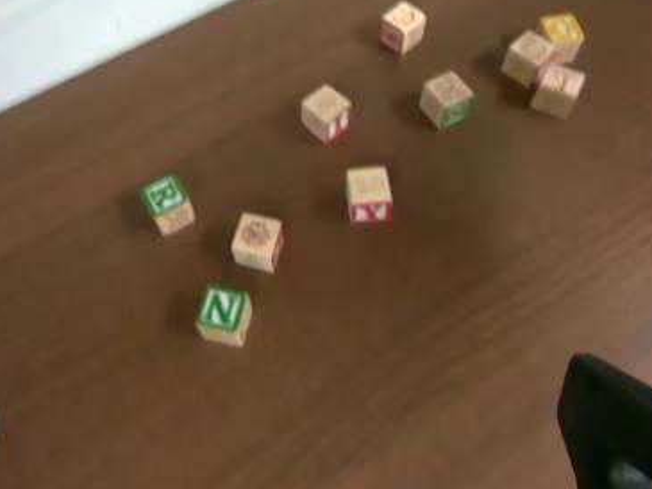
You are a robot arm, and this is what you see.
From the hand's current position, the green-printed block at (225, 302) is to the left.
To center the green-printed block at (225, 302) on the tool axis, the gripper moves 3.7 cm to the left and 17.7 cm down.
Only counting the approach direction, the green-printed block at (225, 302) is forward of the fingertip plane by 25.3 cm.
